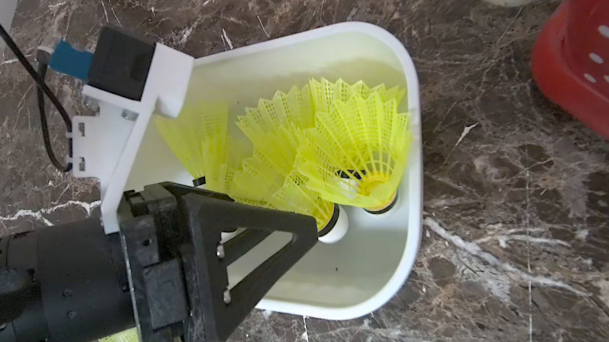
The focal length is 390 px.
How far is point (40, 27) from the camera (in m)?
0.575
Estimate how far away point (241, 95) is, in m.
0.309
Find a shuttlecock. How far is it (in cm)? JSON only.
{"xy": [352, 157], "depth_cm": 24.3}
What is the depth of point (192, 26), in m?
0.408
